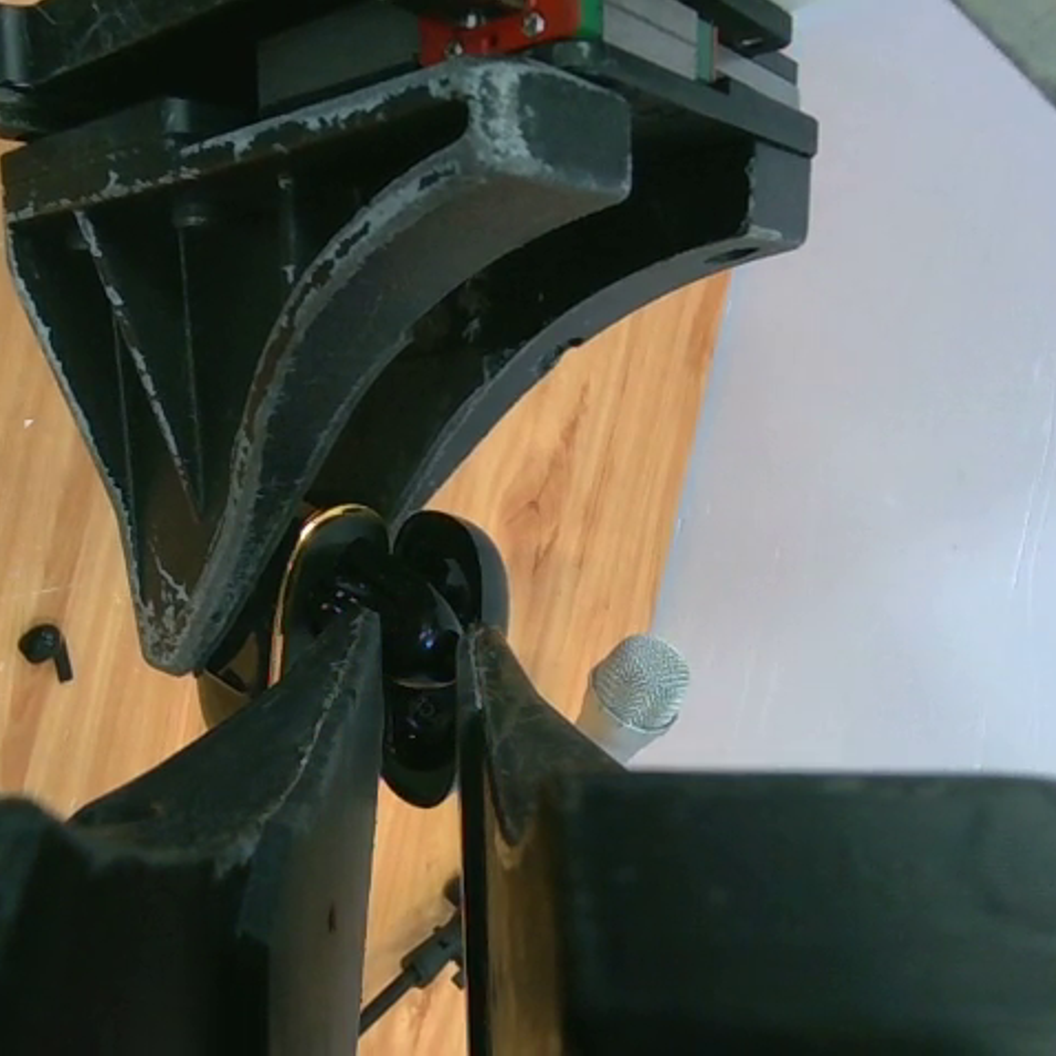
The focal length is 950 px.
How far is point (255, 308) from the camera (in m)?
0.130
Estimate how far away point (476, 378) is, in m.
0.149
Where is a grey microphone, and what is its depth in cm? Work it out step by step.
Location: (632, 701)
Opposite edges: (601, 662), (667, 728)
Size in the image = sqrt((667 - 601)^2 + (728 - 662)^2) = 93 px
Physical size: about 4.7 cm
Distance from the camera = focal length * physical size / size in the image = 950 * 4.7 / 93 = 48.0 cm
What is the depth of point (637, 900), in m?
0.032
